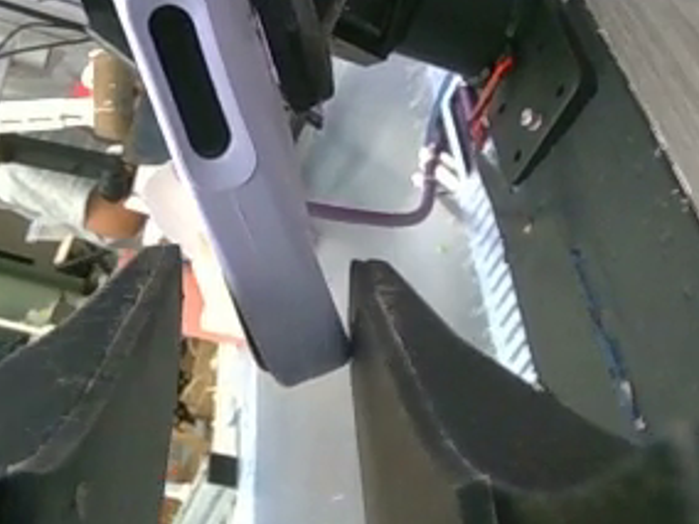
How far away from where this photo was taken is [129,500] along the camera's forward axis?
90 mm

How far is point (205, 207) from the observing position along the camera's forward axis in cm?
11.8

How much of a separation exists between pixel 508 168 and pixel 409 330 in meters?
0.379

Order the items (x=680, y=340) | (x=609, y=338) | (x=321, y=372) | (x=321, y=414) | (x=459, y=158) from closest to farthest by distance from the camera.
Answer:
(x=321, y=372) < (x=680, y=340) < (x=609, y=338) < (x=459, y=158) < (x=321, y=414)

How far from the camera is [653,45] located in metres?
0.396

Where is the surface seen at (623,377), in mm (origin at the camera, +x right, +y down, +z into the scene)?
(99, 41, 363)

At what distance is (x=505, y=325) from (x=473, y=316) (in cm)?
3.4

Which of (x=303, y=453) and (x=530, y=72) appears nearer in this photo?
(x=530, y=72)

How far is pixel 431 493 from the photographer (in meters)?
0.065

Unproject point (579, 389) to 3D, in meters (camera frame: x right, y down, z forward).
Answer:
(0.088, 0.048, 0.385)

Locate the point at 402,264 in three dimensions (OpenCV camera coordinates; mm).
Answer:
(31, 0, 592)

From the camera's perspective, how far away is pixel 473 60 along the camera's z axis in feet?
1.640

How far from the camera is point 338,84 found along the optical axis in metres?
0.853

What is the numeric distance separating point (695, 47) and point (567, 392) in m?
0.142

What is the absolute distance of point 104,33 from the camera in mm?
203

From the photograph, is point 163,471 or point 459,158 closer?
point 163,471

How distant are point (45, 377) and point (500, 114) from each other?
1.409 feet

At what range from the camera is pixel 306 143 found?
35.72 inches

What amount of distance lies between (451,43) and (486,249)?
10.7cm

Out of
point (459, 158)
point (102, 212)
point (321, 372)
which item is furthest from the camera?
point (102, 212)

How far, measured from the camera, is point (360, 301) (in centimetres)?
12.3

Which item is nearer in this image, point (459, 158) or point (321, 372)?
point (321, 372)
